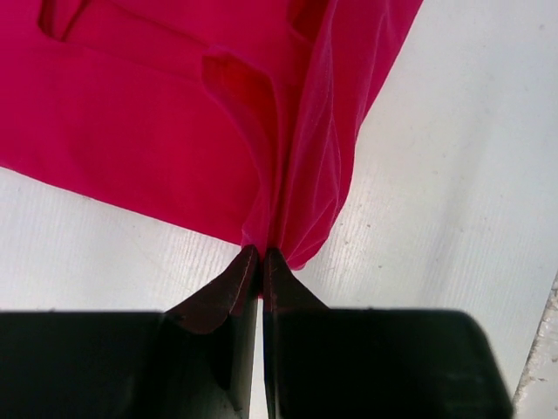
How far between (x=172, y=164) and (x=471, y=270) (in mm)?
287

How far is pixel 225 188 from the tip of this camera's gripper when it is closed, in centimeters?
14.5

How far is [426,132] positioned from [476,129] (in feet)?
0.154

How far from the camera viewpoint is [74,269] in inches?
11.61

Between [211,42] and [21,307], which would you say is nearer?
[211,42]

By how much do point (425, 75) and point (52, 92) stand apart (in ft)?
1.024

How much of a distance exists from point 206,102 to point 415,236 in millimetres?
218

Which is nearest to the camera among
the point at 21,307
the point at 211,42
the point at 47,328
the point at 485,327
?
the point at 47,328

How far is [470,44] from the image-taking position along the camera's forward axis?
296 mm

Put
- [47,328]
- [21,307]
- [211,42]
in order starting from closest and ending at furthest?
[47,328]
[211,42]
[21,307]

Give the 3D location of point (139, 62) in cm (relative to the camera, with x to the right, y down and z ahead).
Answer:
(-10.9, -12.2, 27.0)

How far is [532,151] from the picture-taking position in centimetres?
31.0

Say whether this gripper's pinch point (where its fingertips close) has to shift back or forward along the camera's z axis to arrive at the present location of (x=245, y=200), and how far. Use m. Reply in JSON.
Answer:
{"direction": "forward", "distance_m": 0.137}

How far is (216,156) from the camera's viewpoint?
28.3 cm

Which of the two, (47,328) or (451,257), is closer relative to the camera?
(47,328)

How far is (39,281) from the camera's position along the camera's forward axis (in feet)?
0.963

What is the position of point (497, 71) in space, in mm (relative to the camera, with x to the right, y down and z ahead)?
(198, -128, 300)

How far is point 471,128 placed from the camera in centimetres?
30.4

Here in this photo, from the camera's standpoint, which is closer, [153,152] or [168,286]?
[153,152]

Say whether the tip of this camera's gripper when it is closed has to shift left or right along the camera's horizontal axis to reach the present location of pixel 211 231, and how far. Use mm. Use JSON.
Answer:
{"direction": "left", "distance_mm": 49}

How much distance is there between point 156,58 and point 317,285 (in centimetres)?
23.5

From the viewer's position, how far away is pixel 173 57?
27.2cm

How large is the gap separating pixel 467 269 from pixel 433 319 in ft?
1.084

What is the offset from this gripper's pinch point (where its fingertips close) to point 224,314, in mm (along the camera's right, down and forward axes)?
(-6, 6, -73)

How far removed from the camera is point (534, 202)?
0.315m

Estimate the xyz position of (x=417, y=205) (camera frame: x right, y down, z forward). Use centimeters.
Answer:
(12.9, -0.9, 30.8)

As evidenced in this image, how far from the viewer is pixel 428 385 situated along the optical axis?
0.030 m
